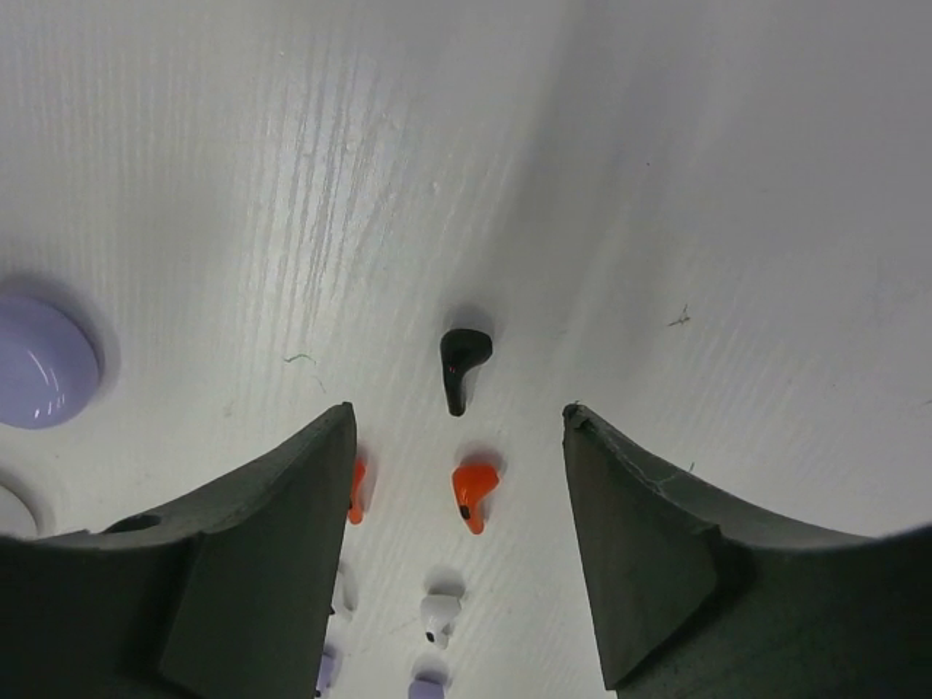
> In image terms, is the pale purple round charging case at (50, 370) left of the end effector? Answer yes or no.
yes
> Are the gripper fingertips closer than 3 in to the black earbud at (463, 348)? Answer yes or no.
yes
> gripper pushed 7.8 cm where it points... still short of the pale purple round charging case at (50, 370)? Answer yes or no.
no
